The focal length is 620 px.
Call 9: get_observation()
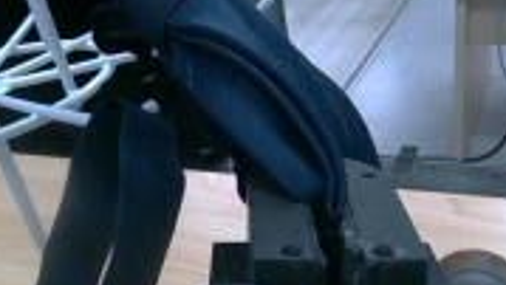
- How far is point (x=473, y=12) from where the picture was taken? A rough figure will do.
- The z-distance from the camera to point (x=473, y=12) is 1399 mm.
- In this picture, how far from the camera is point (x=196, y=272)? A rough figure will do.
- From the viewpoint of this photo, point (x=196, y=272) is 417 mm away.
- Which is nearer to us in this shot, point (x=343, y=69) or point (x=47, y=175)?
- Of point (x=343, y=69) and point (x=47, y=175), the lower depth value goes to point (x=47, y=175).
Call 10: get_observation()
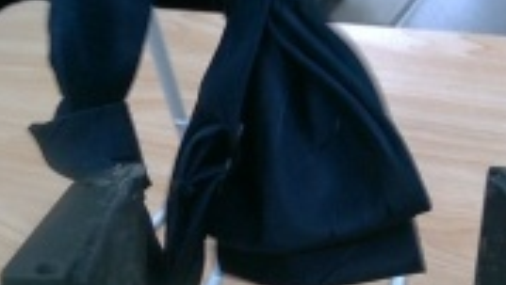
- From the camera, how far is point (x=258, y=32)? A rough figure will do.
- Point (x=258, y=32) is at a depth of 117 mm.
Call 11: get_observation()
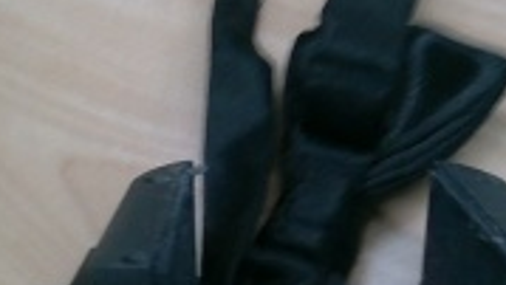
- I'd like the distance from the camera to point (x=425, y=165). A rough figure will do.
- From where the picture was taken, point (x=425, y=165) is about 102 mm away.
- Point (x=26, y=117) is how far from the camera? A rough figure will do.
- The picture puts point (x=26, y=117) at a depth of 150 mm.
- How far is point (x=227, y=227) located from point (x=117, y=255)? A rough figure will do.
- The distance separating point (x=227, y=227) and point (x=117, y=255) is roughly 30 mm.
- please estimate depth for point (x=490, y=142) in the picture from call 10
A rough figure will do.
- Measured from the camera, point (x=490, y=142) in the picture from call 10 is 322 mm away.
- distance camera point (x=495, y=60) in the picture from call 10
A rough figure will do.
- Relative to the camera, point (x=495, y=60) in the picture from call 10 sits at a depth of 381 mm.
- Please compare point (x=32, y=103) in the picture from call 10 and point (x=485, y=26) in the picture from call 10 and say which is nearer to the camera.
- In the depth comparison of point (x=32, y=103) in the picture from call 10 and point (x=485, y=26) in the picture from call 10, the closer one is point (x=32, y=103) in the picture from call 10.
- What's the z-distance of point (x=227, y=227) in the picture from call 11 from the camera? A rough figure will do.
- Along the camera's viewing axis, point (x=227, y=227) in the picture from call 11 is 99 mm out.
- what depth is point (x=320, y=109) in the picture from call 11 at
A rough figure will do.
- From where the picture was taken, point (x=320, y=109) in the picture from call 11 is about 110 mm away.
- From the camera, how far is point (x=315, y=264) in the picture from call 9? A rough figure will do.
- From the lens, point (x=315, y=264) in the picture from call 9 is about 79 mm away.
